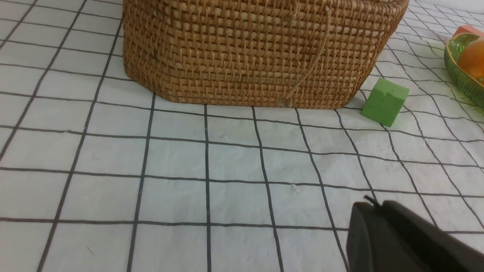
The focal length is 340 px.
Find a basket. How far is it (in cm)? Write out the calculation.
Pixel: (257, 53)
Opposite edges: (123, 54), (379, 54)
Apparent span = 379 - 123 = 256 px
True span ≈ 25.3 cm
Distance = focal length * true span / apparent span = 340 * 25.3 / 256 = 33.6 cm
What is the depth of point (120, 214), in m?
0.228
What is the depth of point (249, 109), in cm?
34.6
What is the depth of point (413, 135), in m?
0.383
